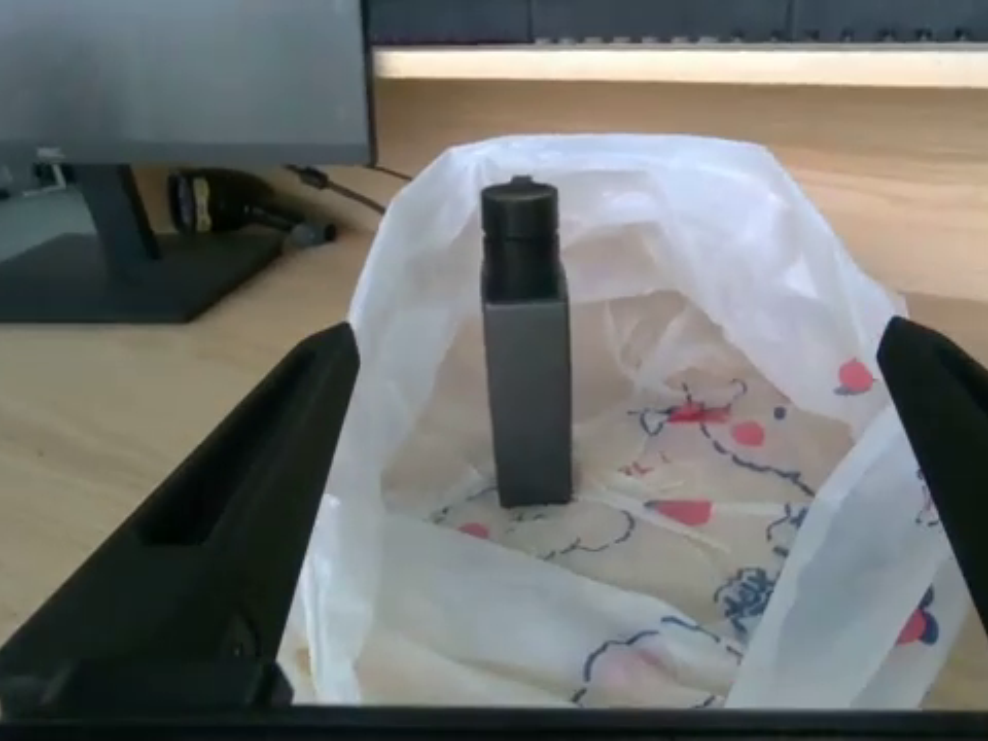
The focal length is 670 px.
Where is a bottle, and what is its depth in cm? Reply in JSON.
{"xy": [527, 353], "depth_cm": 26.7}
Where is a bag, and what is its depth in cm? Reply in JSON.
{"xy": [822, 371], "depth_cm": 32.9}
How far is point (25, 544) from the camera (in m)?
0.290
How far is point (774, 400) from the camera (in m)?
0.362
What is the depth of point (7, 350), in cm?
46.2
